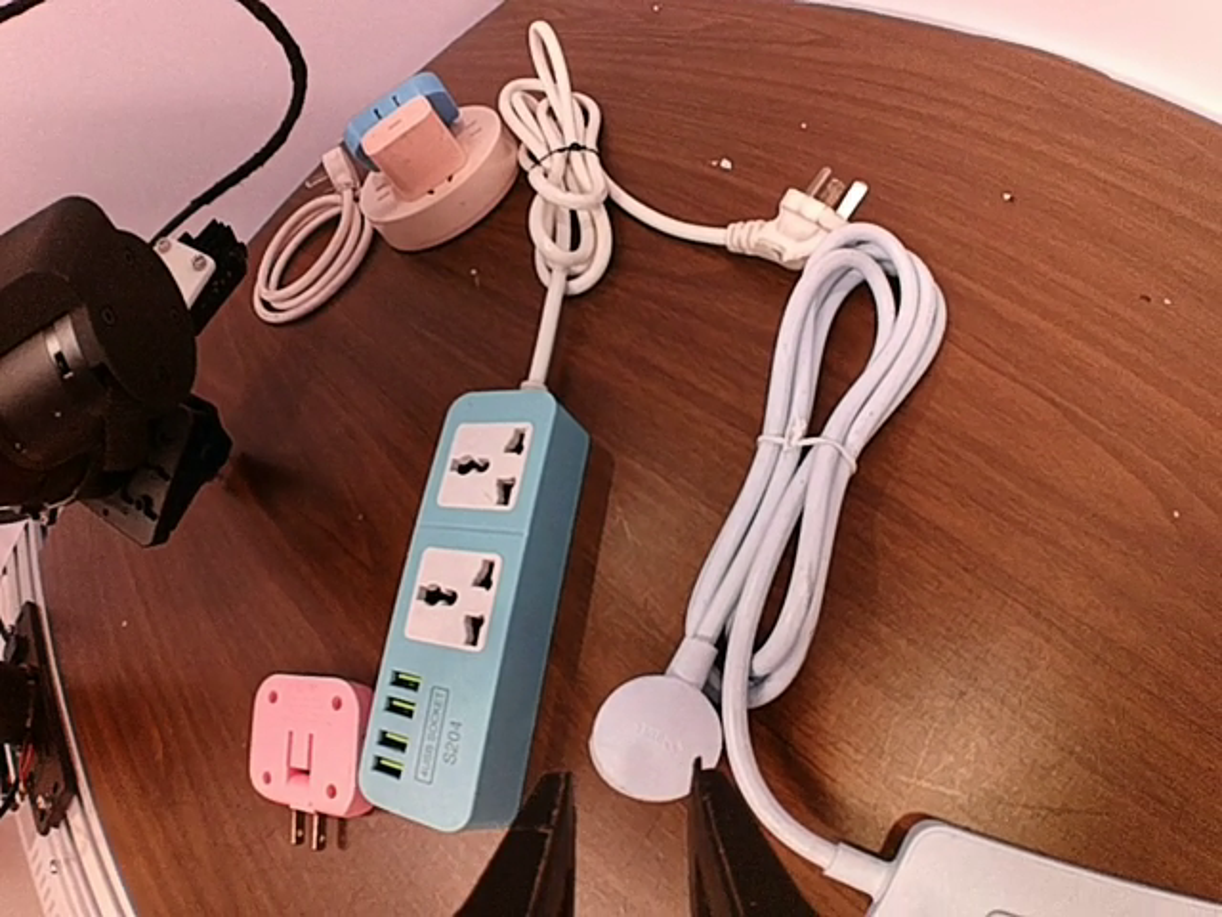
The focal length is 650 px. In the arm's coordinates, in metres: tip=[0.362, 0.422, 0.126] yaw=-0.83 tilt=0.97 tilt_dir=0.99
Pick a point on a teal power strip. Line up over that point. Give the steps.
Teal power strip: pixel (468, 640)
Where the gripper would land: (751, 789)
Offset right in the picture ≈ -0.084 m
Offset up in the picture ≈ 0.050 m
Picture right, in the arm's axes = (cos(yaw), sin(yaw)) = (cos(-0.83), sin(-0.83)) = (0.675, -0.738)
Picture up, in the arm's axes = (-sin(yaw), cos(yaw)) = (0.738, 0.675)
Move = offset right × picture right + offset up × picture up = -0.084 × (0.675, -0.738) + 0.050 × (0.738, 0.675) = (-0.020, 0.096) m
New position = tip + move = (0.362, 0.422) + (-0.020, 0.096) = (0.342, 0.518) m
Length of the move = √((-0.020)² + 0.096²) = 0.098 m
Lined up before moving (within 0.02 m)? 0.098 ≥ 0.02, so no
